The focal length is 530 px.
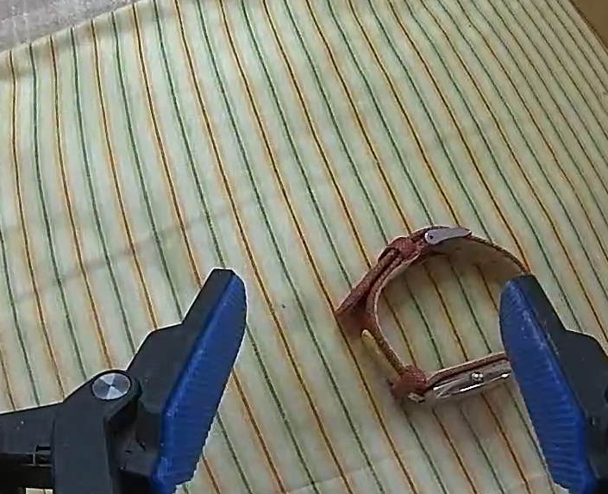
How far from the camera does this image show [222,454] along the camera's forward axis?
154 mm

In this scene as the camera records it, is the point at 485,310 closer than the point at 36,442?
No

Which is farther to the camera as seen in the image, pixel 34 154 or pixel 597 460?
pixel 34 154

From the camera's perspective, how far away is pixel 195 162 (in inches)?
7.23

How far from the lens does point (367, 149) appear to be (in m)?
0.20

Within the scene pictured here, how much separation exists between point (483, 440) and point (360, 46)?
16.1 cm

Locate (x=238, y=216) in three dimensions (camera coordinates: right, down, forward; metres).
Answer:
(-0.022, -0.010, 0.180)

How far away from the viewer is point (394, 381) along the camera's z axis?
0.16m

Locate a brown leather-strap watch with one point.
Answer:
(436, 320)

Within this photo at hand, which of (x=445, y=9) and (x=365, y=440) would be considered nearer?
(x=365, y=440)

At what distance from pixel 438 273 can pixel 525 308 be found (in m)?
0.08

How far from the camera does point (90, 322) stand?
162 mm

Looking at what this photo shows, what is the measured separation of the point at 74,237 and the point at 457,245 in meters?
0.13

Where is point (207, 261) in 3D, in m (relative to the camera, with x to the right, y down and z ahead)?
(-0.032, 0.005, 0.174)

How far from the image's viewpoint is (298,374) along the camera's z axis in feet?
0.54

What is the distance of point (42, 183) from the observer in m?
0.17

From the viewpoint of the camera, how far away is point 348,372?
167 millimetres

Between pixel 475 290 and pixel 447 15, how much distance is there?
12.9 centimetres
